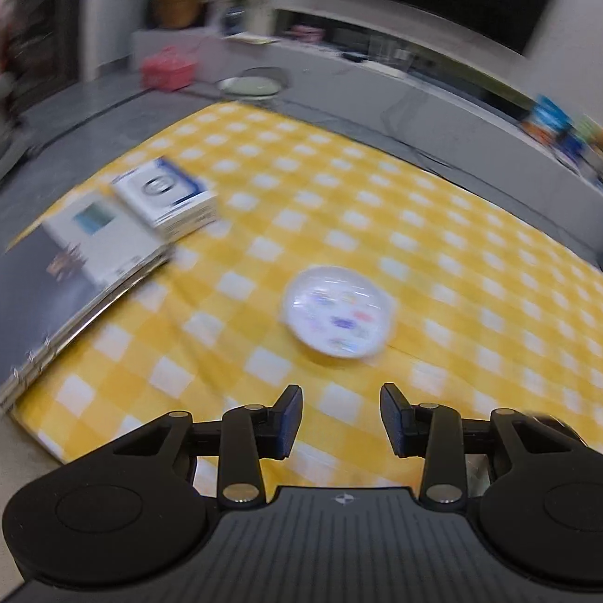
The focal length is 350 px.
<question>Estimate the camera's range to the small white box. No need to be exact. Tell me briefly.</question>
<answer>295 millimeters.</answer>
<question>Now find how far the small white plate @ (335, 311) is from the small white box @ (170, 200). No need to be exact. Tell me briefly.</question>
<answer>Around 194 millimeters, point to point.</answer>
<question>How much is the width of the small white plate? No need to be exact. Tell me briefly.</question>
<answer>Something like 97 millimeters.</answer>
